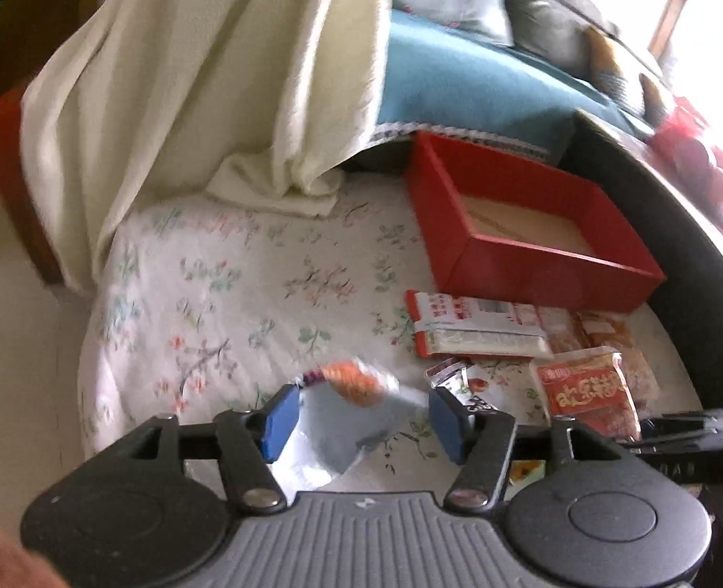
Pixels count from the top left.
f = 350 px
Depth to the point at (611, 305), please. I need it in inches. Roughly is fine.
13 in, roughly.
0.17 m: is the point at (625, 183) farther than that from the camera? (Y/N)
Y
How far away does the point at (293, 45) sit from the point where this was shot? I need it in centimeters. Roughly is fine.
Its depth is about 23 cm.
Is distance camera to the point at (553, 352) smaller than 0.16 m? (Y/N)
N
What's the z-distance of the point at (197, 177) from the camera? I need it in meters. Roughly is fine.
It's 0.31 m away.
